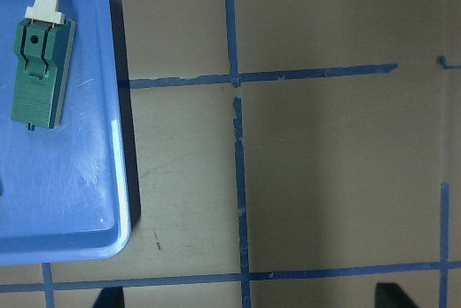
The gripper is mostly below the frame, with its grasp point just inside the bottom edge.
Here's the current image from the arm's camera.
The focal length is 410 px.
How far is the blue tray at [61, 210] beyond where the jaws currently end, along the gripper axis? Round it. Reply in plain English.
Answer:
That'd be 32 centimetres.
For the next grasp on the blue tray, shift left or shift right? Reply in plain English.
Answer:
Left, that's it.
